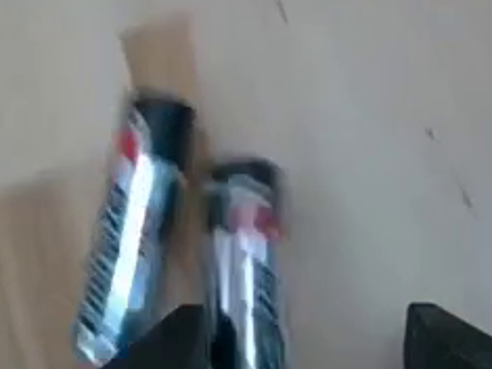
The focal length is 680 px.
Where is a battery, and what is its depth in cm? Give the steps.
Position in the image: (147, 177)
Endpoints: (98, 221), (166, 236)
Size in pixels = sqrt((166 - 98)^2 + (236 - 221)^2) = 70 px
Physical size ≈ 1.2 cm
Distance = focal length * physical size / size in pixels = 680 * 1.2 / 70 = 11.7 cm
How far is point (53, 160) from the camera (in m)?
0.141
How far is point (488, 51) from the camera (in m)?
0.128
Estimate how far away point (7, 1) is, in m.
0.158
